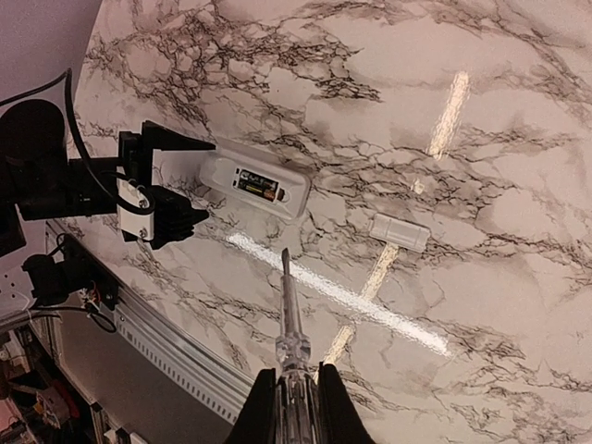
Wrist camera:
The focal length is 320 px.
The spot at pixel (250,414) and the screwdriver seen at (292,356) are 31 mm apart.
The spot at pixel (451,173) and the spot at pixel (423,322) are 151 mm apart.
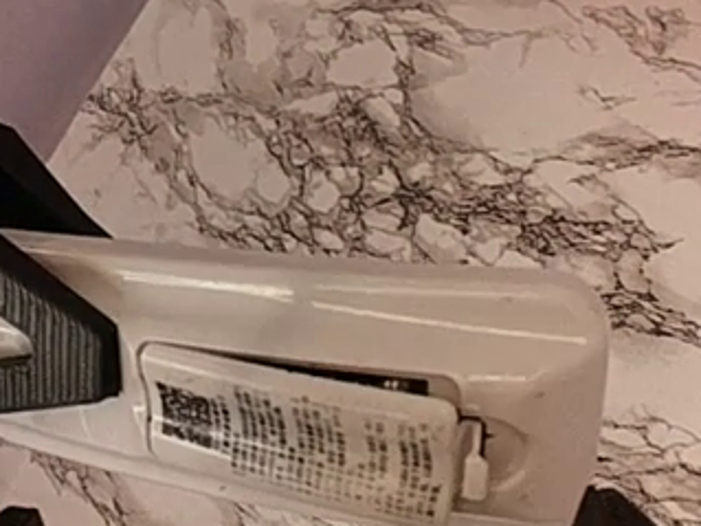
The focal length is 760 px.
The remote seen at (337,357) and the spot at pixel (119,298) are 42 mm apart.
The spot at pixel (245,64) and the spot at pixel (275,463) are 487 mm apart.
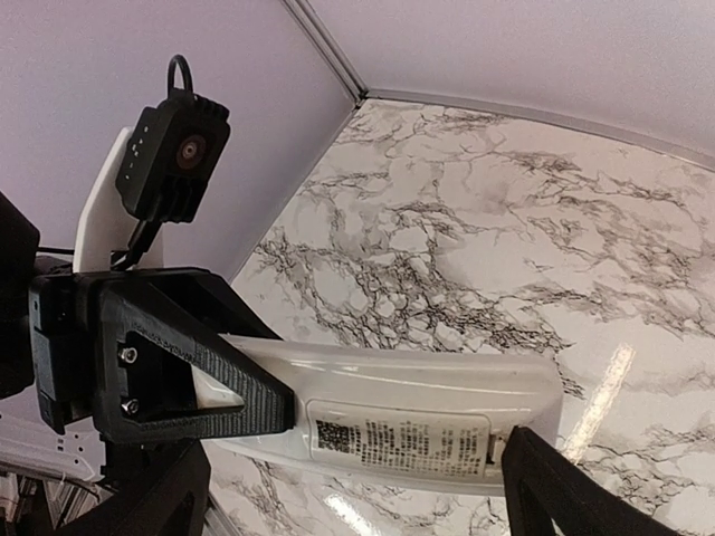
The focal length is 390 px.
The spot at pixel (397,240) and the remote seen at (413,385) are 417 mm apart.
The spot at pixel (421,86) and the spot at pixel (85,59) are 567 mm apart.
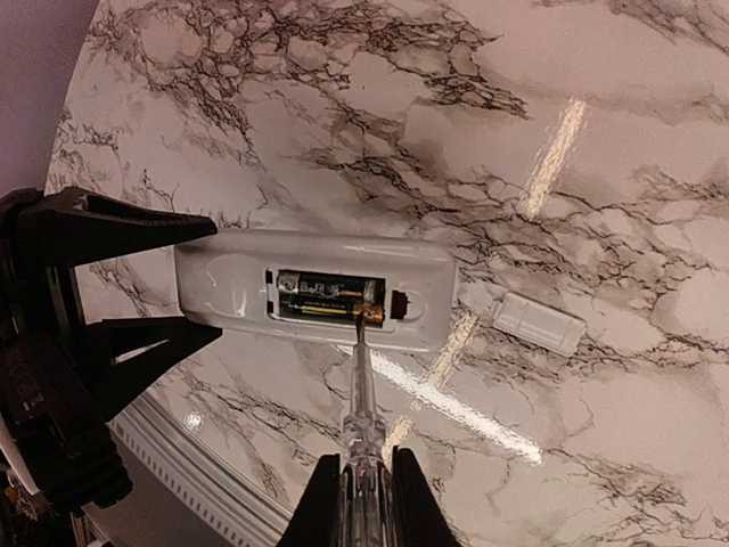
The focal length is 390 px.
The small flat white plate seen at (538,323) and the spot at pixel (334,397) are 157 mm apart.
The spot at pixel (376,300) and the spot at pixel (477,279) are 105 mm apart.
